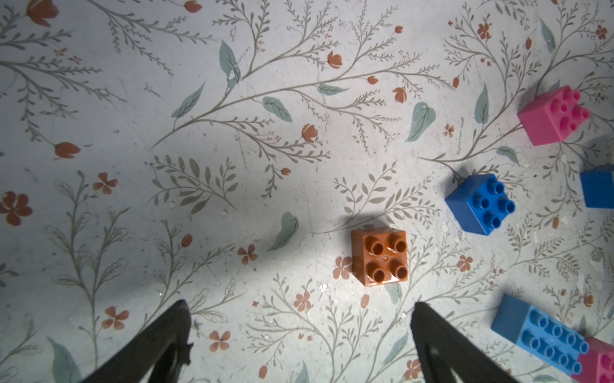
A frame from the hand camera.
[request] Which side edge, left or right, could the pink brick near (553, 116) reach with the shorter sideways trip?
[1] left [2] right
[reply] 2
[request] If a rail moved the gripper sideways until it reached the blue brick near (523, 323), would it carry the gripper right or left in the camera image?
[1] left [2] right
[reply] 2
